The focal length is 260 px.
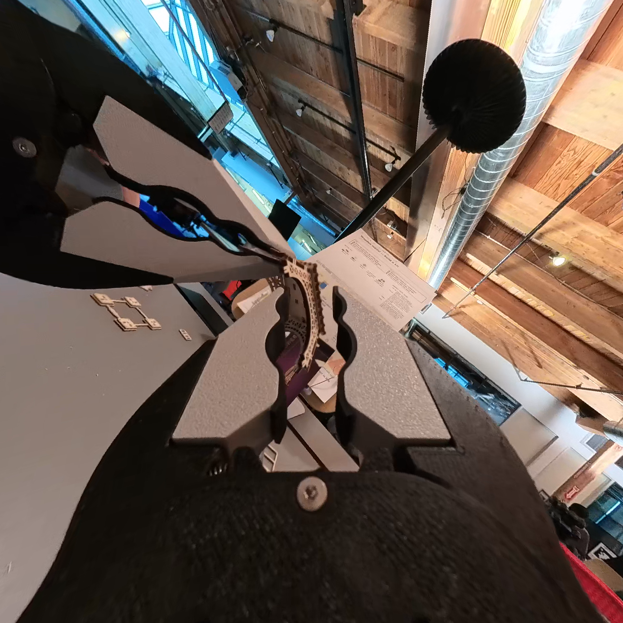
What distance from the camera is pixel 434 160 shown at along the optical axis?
2469 millimetres

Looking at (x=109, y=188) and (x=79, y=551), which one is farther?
(x=109, y=188)

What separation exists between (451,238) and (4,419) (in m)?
3.915

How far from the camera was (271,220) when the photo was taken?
87.07 inches

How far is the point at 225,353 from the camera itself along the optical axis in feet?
0.287

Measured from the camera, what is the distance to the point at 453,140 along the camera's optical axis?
1127 millimetres

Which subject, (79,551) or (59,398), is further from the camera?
(59,398)

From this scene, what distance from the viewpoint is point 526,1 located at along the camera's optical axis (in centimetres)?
140.7

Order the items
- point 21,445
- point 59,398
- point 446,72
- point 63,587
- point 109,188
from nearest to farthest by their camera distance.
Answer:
point 63,587 < point 109,188 < point 21,445 < point 59,398 < point 446,72

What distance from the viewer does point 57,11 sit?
12.903ft

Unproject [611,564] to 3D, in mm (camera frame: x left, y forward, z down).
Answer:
(-3466, 3017, 2923)

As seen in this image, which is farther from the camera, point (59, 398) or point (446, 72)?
point (446, 72)

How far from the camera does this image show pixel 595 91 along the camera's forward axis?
177.5 centimetres

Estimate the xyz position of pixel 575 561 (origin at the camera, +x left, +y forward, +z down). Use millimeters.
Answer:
(-1330, 1319, 1263)

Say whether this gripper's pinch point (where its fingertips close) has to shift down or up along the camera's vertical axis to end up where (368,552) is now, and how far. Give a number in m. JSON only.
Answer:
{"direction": "down", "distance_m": 0.054}

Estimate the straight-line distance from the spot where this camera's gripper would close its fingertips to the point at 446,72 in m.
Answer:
1.267

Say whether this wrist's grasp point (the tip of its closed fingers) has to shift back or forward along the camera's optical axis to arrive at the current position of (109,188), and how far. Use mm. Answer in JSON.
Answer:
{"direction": "back", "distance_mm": 24}

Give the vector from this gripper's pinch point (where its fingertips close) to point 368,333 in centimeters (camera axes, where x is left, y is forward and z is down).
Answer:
(-2.1, -5.6, 2.2)

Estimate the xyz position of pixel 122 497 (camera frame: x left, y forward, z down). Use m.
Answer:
(0.038, 0.052, 0.037)

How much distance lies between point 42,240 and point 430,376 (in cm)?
14.7

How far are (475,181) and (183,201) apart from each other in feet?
9.432

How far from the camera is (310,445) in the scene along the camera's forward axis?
55.8 centimetres

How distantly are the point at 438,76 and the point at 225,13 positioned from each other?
5415 mm

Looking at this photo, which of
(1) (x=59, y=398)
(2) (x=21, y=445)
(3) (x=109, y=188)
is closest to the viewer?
(3) (x=109, y=188)

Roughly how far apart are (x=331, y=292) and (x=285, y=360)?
8.54 inches

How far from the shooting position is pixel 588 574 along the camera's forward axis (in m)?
1.297

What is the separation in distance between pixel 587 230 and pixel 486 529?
155.21 inches
